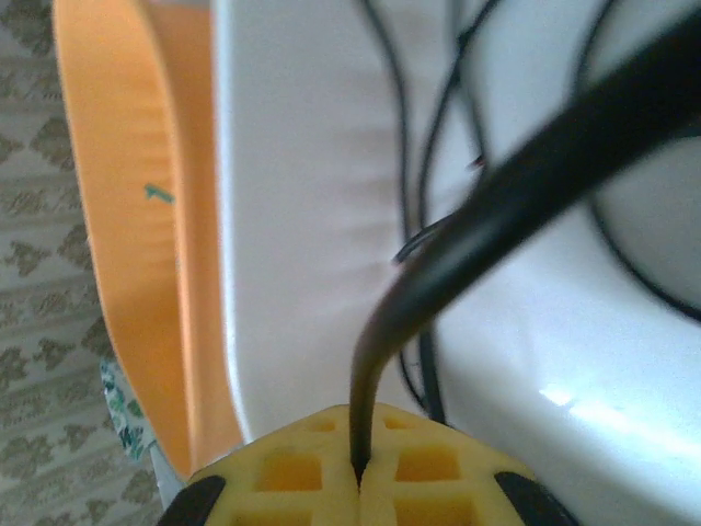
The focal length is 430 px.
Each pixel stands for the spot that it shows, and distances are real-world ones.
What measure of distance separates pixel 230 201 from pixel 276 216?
13 mm

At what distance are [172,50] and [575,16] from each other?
0.114 m

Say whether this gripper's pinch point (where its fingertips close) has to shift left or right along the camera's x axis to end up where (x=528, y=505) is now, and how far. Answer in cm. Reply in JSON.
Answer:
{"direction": "right", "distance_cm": 2.2}

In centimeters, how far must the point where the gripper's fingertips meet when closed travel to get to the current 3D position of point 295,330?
4.8

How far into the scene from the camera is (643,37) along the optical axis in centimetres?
8.6

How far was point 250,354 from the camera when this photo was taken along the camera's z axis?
129 millimetres

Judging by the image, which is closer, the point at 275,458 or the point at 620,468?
the point at 275,458

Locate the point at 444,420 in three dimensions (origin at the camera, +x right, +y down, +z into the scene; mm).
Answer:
(31, 54, 147)

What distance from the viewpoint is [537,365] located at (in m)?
0.123

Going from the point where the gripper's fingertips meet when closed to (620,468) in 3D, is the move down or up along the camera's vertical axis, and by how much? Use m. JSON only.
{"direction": "down", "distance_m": 0.019}

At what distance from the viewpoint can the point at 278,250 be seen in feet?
0.394

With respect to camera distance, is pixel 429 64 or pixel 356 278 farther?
pixel 356 278

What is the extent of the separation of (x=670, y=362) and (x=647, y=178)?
0.138ft

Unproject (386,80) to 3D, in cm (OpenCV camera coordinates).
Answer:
(0.9, -4.8, 11.2)

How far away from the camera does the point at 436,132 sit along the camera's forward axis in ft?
0.417

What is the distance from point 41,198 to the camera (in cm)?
55.4

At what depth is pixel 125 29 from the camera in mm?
219

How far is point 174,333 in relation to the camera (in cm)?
32.0

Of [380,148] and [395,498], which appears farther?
[380,148]

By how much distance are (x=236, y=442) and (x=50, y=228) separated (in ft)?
1.672

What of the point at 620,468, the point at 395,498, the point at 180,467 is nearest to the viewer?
the point at 395,498

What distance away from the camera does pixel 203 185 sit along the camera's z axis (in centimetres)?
14.9

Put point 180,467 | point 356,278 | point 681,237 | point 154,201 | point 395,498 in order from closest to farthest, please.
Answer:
point 395,498
point 681,237
point 356,278
point 180,467
point 154,201

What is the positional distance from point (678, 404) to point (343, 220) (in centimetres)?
9.5

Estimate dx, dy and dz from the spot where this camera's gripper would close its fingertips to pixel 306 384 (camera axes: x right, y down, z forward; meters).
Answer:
(-0.017, 0.004, 0.046)

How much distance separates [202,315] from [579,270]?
130 millimetres

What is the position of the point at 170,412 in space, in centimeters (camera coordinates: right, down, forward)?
(-11.7, 9.6, 27.2)
